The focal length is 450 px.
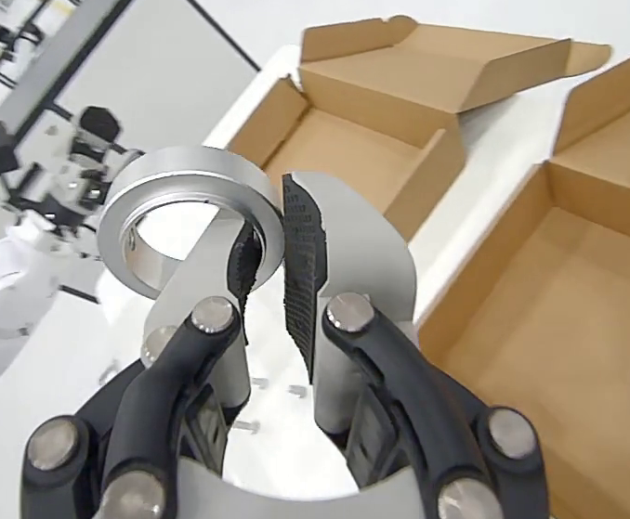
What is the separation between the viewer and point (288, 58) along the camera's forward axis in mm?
791

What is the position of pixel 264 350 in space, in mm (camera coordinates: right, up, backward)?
(-66, -108, -541)

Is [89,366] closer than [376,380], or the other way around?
[376,380]

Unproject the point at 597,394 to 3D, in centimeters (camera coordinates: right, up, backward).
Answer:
(20.8, -10.2, -33.9)

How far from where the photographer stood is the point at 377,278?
0.099 meters

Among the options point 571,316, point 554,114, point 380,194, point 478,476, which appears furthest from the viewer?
point 380,194

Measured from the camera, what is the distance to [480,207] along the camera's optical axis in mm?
456

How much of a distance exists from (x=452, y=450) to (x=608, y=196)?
349 millimetres

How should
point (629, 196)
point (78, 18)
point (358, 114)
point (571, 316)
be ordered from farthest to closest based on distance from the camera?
point (78, 18), point (358, 114), point (571, 316), point (629, 196)

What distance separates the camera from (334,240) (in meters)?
0.101

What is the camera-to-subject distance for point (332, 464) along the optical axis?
44.0cm

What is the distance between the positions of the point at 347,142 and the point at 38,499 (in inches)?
22.76

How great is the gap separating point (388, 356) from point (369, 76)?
55.1cm

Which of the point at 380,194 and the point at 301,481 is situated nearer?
the point at 301,481

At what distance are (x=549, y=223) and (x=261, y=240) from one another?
362 mm

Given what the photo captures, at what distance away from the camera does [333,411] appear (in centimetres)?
9.5

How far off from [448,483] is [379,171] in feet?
1.668

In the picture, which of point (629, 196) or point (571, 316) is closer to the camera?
point (629, 196)

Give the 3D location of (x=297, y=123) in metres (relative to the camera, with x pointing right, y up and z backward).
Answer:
(-0.035, 0.211, -0.684)

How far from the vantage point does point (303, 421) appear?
0.475 metres

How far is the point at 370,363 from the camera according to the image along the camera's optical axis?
0.274 ft

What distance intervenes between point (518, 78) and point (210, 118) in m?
0.809

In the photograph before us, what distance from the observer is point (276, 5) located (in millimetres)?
2433
